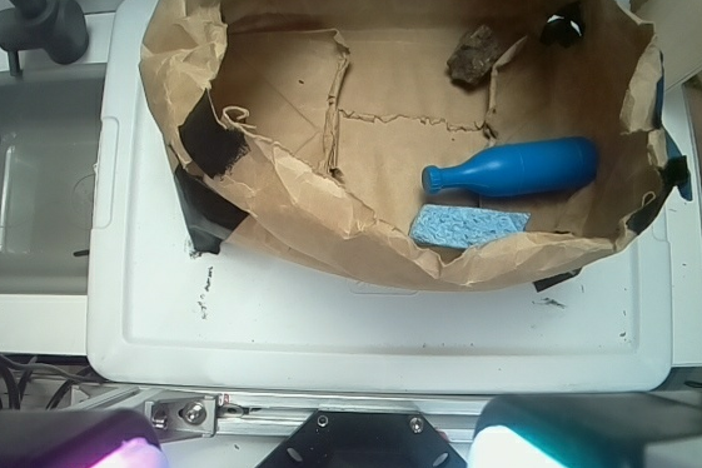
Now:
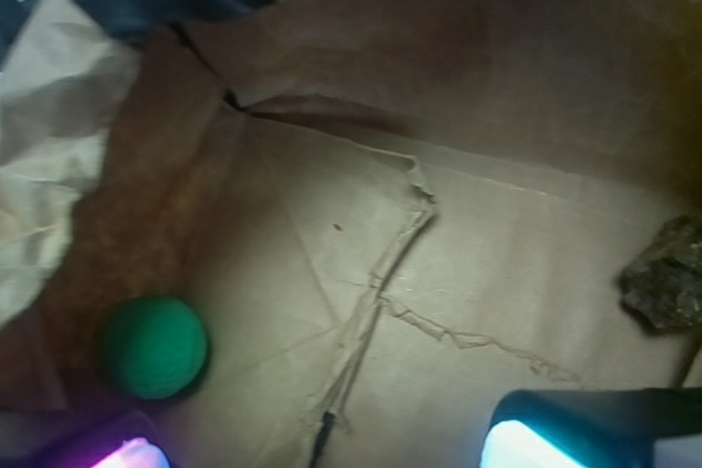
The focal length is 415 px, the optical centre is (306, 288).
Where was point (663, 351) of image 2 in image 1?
[478, 98]
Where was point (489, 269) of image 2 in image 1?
[386, 82]
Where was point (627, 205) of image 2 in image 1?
[440, 37]
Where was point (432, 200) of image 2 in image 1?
[348, 51]
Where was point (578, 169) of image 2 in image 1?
[412, 26]
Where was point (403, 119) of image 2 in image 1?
[319, 18]
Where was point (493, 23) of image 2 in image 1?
out of view
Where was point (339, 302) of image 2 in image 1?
[316, 119]
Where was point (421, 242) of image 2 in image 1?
[348, 78]
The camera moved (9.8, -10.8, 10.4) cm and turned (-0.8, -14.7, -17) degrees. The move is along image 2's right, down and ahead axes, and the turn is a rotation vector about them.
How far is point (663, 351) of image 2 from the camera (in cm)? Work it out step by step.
Match in image 1: (478, 98)
Lens distortion: too large to triangulate
Estimated depth ≈ 13.3 cm
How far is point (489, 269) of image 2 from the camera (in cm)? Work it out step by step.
Match in image 1: (386, 82)
Lens distortion: small
Corrected for the turn = (386, 82) rotated by (0.8, 14.7, 17) degrees = (572, 105)
Disparity in y = 105 − 269 = -164 px
Pixels from centre = 105 − 288 = -183 px
Depth = (focal length × move down − pixels from centre × move ahead) / disparity = (415 × (-10.8) − (-183) × 10.4) / (-164) = (-4482 − (-1903.2)) / (-164) = -2578.8 / (-164) = 15.7 cm
